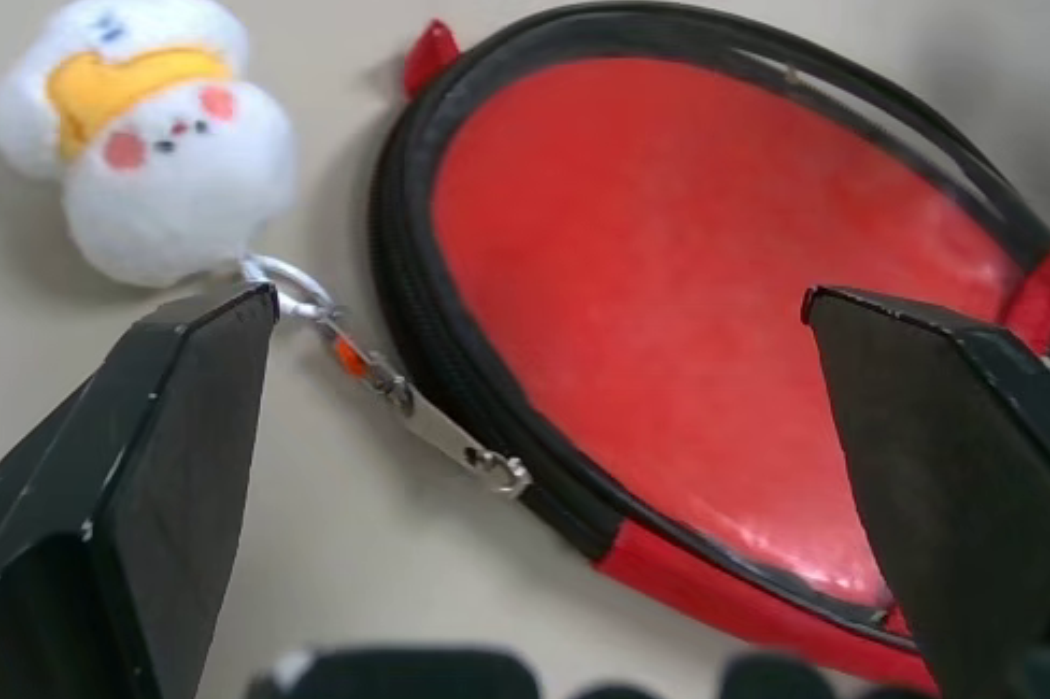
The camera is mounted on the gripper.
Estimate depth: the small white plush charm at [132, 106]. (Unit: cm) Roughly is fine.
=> 17 centimetres
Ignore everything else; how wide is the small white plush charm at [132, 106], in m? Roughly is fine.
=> 0.06 metres
